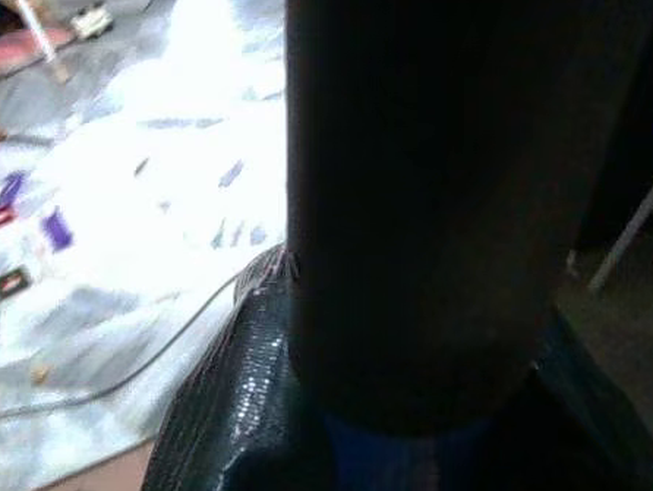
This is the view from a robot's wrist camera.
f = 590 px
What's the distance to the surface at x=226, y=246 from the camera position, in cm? 124.9 cm, roughly.
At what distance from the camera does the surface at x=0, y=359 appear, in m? Somewhere near 1.103 m.
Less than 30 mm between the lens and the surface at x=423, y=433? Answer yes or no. No.
